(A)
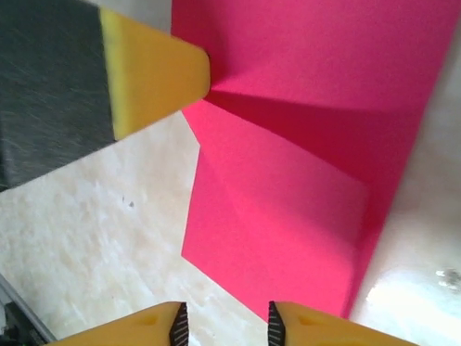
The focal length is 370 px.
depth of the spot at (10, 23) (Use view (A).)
0.091 m
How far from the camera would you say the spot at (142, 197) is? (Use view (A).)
0.222 m
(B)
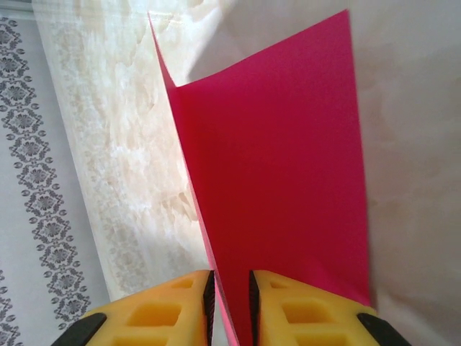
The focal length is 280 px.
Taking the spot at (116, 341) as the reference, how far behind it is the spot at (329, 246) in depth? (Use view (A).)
0.069 m
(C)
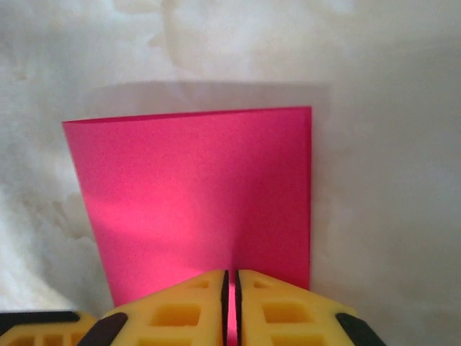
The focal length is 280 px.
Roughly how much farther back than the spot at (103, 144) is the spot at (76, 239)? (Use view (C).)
0.040 m
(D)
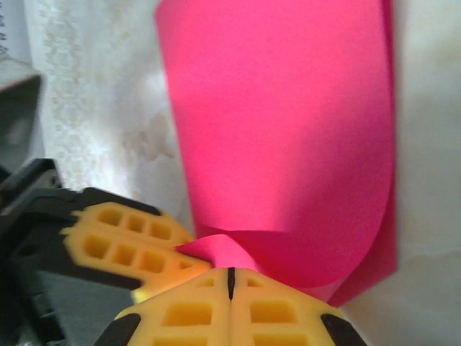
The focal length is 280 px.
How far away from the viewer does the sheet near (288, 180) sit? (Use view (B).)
0.105 m
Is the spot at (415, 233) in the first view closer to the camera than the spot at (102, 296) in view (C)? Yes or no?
yes
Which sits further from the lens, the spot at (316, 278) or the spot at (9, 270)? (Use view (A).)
the spot at (9, 270)
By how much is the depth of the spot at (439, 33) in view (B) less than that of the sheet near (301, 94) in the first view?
0.076 m
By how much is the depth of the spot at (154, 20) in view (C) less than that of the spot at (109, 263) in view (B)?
0.419 m
